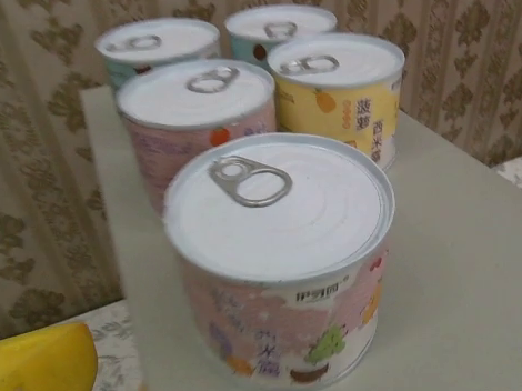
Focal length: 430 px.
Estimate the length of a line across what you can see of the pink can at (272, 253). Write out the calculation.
True size ~ 9.2 cm
Edge pixels: (252, 383), (291, 133)
Size in the image = sqrt((291 - 252)**2 + (383 - 133)**2) = 253 px
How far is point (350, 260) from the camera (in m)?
0.120
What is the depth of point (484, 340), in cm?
16.5
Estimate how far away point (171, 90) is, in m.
0.215
